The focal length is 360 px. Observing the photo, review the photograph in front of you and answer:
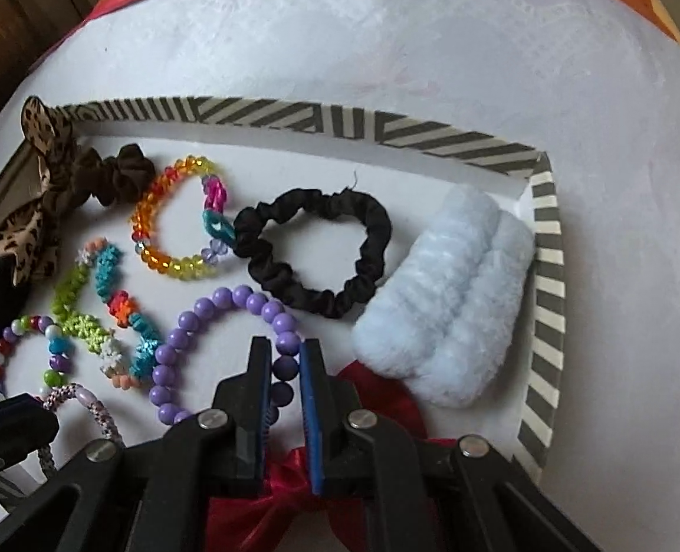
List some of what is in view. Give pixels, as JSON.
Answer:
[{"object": "purple bead bracelet", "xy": [201, 310]}]

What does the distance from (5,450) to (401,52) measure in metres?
0.278

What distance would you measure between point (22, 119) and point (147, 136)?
95 mm

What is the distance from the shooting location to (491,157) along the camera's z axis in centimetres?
15.1

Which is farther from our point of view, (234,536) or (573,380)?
(573,380)

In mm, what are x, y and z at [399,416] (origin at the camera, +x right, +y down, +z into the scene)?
(23, 52, 126)

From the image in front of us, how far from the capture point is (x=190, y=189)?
18.1 centimetres

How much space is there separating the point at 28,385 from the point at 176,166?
0.510 feet

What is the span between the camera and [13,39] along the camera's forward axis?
279 mm

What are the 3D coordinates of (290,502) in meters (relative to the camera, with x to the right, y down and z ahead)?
(-0.013, 0.075, 0.102)

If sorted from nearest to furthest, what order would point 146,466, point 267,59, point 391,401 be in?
1. point 146,466
2. point 391,401
3. point 267,59

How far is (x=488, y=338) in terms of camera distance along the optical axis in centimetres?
11.0

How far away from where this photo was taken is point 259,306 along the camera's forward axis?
0.486ft

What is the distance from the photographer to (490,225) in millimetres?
127

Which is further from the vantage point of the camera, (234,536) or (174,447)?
(234,536)

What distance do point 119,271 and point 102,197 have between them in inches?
1.85

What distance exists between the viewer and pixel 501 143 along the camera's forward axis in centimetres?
14.2

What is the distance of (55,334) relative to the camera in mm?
143
